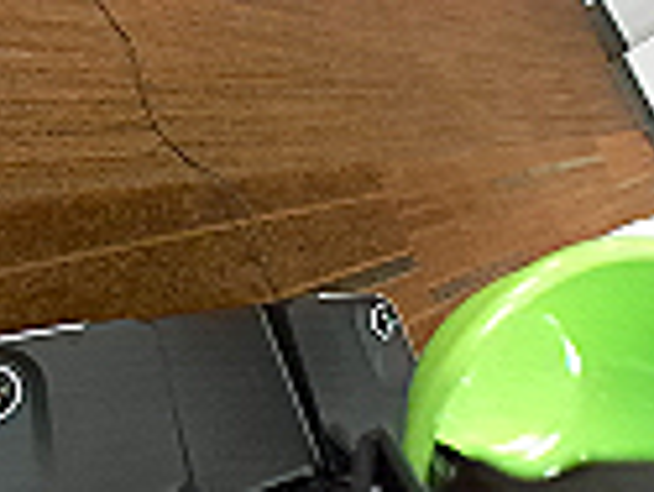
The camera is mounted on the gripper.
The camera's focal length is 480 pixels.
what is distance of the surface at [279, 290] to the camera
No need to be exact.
1031 millimetres.

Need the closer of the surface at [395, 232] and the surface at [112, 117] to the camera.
The surface at [112, 117].

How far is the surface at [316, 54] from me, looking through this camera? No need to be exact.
1416 millimetres.

